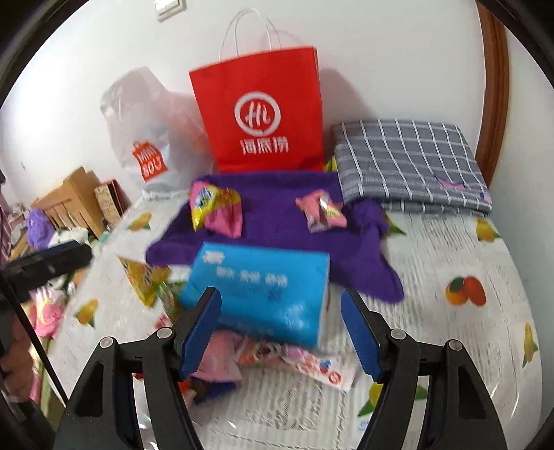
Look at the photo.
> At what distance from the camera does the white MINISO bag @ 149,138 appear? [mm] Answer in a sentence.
The estimated depth of the white MINISO bag @ 149,138 from the camera is 346 millimetres.
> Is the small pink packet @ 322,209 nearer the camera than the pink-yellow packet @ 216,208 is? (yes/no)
Yes
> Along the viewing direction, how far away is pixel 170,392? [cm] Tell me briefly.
The range from the camera to pixel 170,392 is 4.3 centimetres.
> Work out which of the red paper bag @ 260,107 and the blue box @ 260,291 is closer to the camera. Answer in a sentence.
The red paper bag @ 260,107 and the blue box @ 260,291 differ in depth, and the closer of them is the blue box.
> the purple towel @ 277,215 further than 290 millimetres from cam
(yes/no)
Yes
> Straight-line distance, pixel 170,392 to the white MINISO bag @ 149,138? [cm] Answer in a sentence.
The segment joining pixel 170,392 and the white MINISO bag @ 149,138 has a length of 45.9 centimetres.
